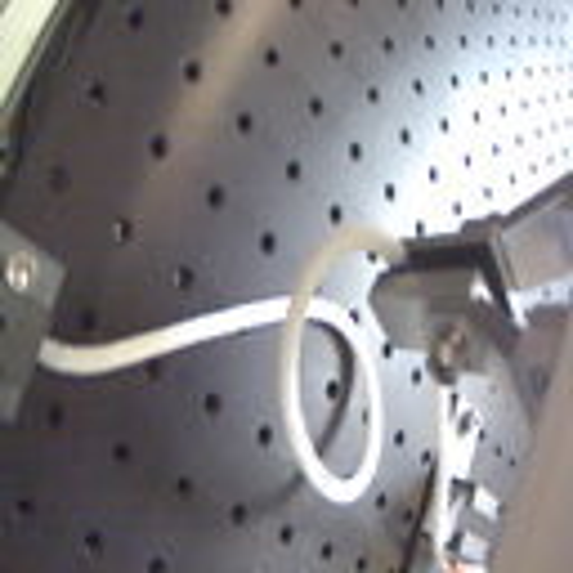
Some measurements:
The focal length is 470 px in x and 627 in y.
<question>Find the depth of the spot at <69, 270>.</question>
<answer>about 133 millimeters</answer>
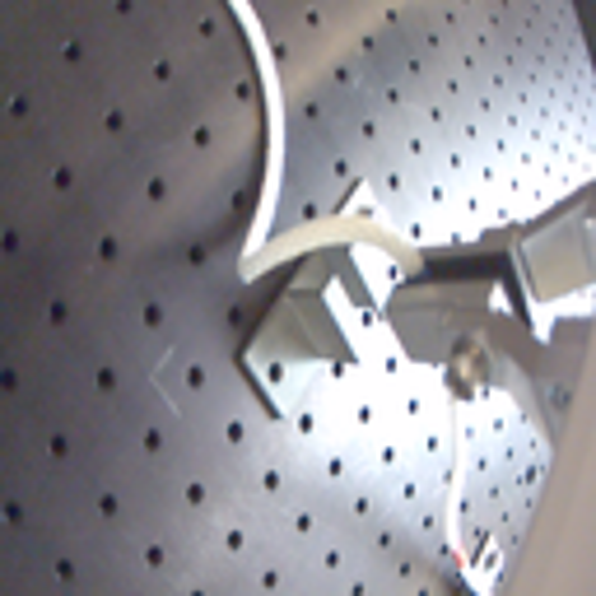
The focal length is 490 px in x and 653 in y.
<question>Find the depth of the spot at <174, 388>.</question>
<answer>about 175 millimeters</answer>
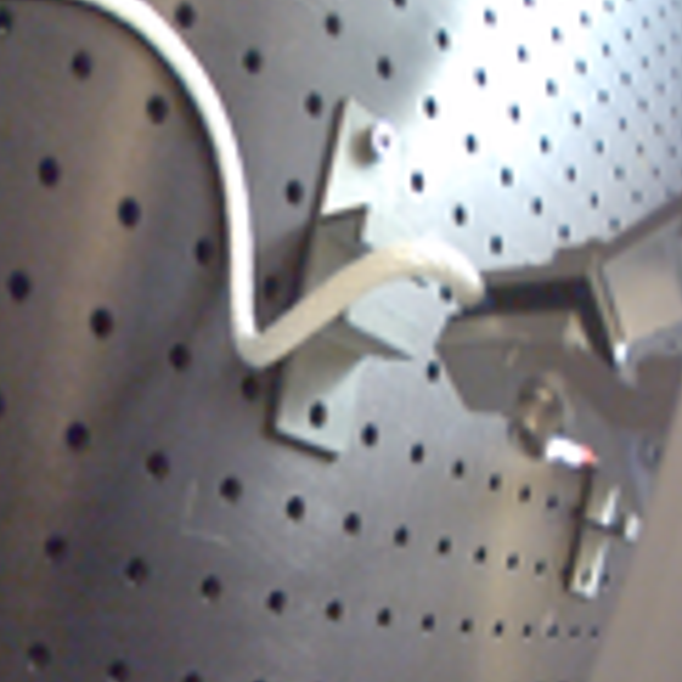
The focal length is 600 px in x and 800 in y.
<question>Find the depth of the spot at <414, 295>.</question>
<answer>about 215 millimeters</answer>
